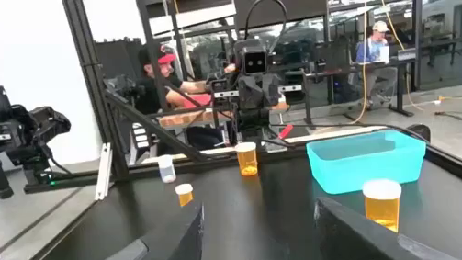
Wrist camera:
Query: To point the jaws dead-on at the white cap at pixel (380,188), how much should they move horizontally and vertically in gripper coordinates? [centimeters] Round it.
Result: Move 17 centimeters to the right and 11 centimeters down.
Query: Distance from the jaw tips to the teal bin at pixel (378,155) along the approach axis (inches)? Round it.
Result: Estimated 15 inches.
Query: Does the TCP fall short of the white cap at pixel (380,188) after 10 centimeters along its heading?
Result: Yes.
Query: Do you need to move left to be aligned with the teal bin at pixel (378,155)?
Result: No.
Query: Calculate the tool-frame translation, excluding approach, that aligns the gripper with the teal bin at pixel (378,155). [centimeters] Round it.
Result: To line the gripper up with the teal bin at pixel (378,155) in its own frame, it should move 22 centimeters to the right and 11 centimeters down.
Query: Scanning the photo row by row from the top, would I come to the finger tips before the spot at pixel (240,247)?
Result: Yes.
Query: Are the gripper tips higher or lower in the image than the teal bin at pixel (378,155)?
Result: The gripper tips are lower in the image.
